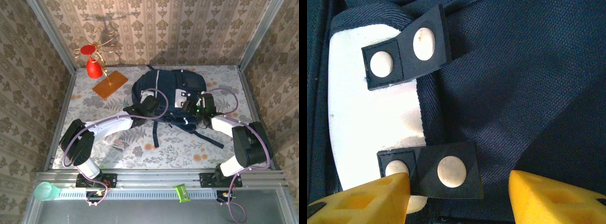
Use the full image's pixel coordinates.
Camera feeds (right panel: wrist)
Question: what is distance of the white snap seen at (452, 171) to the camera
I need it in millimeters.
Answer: ~81 mm

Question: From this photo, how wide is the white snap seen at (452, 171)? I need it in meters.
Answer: ~0.014 m

